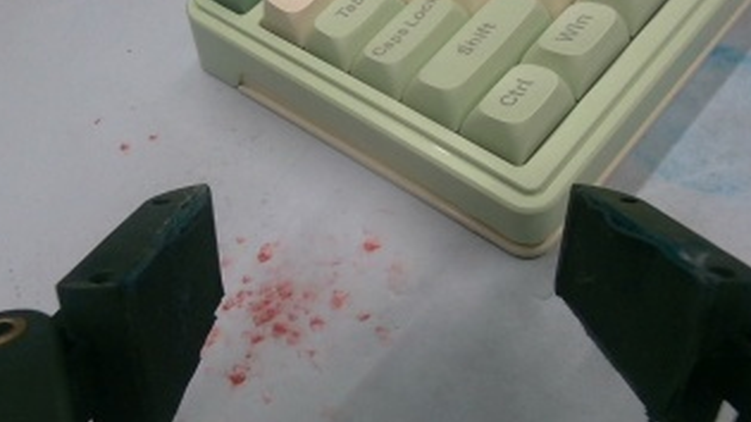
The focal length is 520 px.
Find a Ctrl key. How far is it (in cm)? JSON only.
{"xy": [525, 106], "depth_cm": 11.7}
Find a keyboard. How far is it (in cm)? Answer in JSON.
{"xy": [482, 77], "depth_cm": 12.6}
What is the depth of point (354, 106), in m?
0.139
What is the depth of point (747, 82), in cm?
13.7
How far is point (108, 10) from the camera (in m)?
0.243
